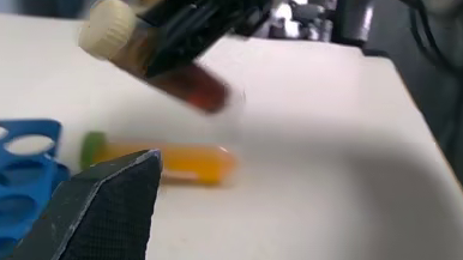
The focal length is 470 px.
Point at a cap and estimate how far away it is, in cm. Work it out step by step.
Pixel: (109, 24)
Edge pixels: (93, 56), (121, 1)
Size in pixels = √((121 − 93)² + (56 − 1)²) = 62 px
Physical size ≈ 3.4 cm
Depth = focal length × physical size / size in pixels = 470 × 3.4 / 62 = 25.8 cm
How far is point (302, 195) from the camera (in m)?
0.350
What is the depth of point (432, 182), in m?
0.384
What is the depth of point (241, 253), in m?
0.293
